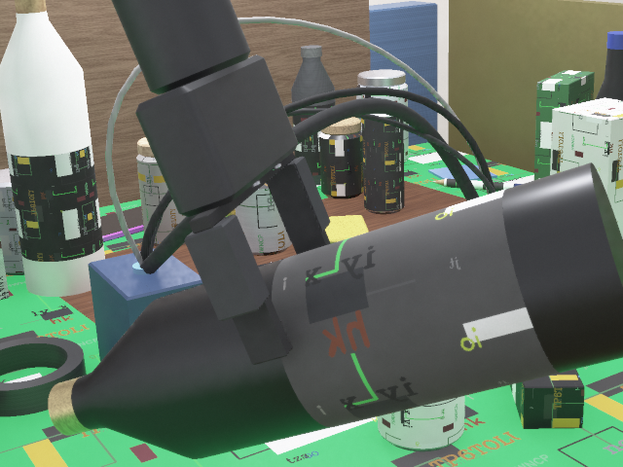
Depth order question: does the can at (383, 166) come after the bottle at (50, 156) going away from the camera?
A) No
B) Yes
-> B)
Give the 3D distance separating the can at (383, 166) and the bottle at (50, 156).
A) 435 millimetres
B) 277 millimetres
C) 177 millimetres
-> A)
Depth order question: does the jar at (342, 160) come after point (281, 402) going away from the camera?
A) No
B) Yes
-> B)
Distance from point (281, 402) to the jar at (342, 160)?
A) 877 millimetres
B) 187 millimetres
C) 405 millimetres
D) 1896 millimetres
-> A)
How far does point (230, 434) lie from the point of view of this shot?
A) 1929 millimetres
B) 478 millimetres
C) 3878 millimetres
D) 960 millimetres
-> B)
